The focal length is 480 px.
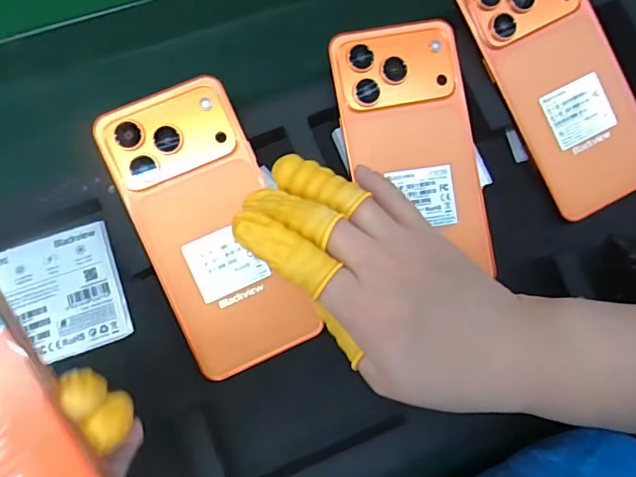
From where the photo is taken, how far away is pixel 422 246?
20.9 centimetres

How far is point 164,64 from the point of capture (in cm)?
32.7

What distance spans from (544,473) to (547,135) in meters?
0.188

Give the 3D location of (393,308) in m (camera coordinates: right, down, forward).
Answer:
(0.030, 0.028, 0.192)

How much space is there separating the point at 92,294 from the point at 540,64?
0.996ft

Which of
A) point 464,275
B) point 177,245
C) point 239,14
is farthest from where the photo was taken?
point 239,14

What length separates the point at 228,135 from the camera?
0.276 metres

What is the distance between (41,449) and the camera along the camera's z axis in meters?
0.176

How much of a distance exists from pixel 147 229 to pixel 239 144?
7.0 centimetres

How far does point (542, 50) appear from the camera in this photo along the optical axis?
281 mm

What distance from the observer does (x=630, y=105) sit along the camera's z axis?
0.939ft

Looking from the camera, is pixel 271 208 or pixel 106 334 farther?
pixel 106 334

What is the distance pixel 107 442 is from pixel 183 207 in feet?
0.429

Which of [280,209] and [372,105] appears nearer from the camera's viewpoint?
[280,209]

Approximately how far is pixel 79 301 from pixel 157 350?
56mm

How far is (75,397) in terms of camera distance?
183 millimetres

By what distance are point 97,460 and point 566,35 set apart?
321 millimetres

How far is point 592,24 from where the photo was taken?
0.279 m

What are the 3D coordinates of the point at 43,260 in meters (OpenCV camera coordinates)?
(-0.164, 0.013, 0.299)

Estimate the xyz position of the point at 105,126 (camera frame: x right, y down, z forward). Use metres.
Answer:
(-0.118, -0.062, 0.271)

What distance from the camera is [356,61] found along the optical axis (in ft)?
0.910

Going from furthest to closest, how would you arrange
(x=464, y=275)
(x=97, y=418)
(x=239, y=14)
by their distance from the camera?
1. (x=239, y=14)
2. (x=464, y=275)
3. (x=97, y=418)

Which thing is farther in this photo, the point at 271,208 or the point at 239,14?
the point at 239,14
